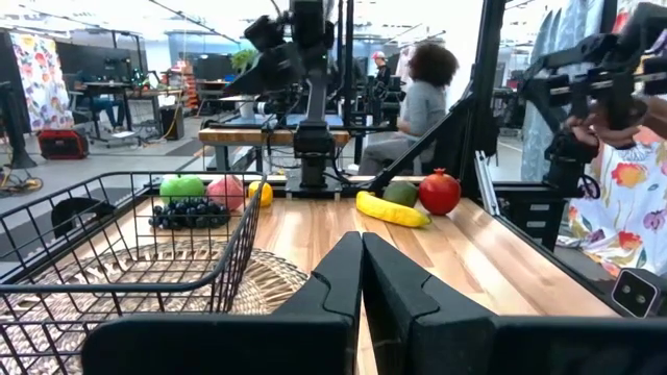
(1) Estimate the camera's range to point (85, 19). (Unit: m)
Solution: It's roughly 4.503 metres from the lens.
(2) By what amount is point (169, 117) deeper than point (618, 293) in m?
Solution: About 4.445 metres further away.
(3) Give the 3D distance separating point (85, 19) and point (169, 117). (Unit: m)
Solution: About 1.624 metres apart.
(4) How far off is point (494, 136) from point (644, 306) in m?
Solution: Roughly 0.496 metres.
